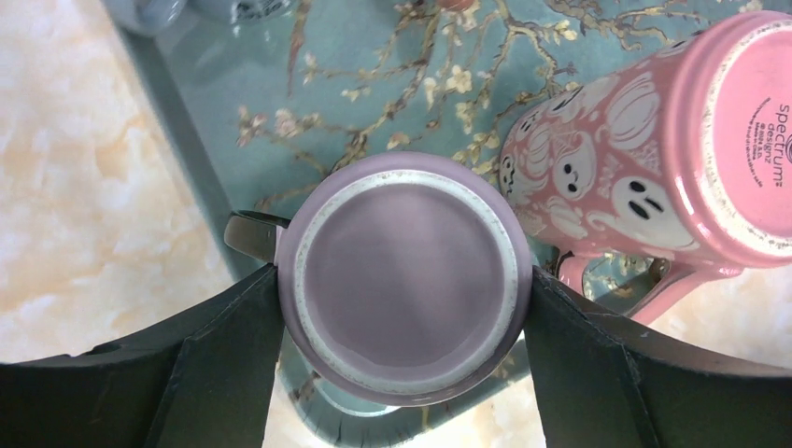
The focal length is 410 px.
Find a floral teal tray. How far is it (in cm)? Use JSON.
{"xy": [374, 76], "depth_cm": 21.7}
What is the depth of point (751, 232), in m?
0.125
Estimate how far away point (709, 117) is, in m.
0.122
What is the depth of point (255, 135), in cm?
20.4
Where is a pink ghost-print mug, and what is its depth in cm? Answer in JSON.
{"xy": [672, 131], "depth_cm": 12.4}
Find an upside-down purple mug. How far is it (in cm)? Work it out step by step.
Position in the image: (403, 271)
Endpoints: (326, 378), (482, 180)
Apparent size = √((482 − 326)² + (378 − 180)²) = 252 px
Actual size ≈ 8.0 cm
Depth = focal length × actual size / apparent size = 410 × 8.0 / 252 = 13.0 cm
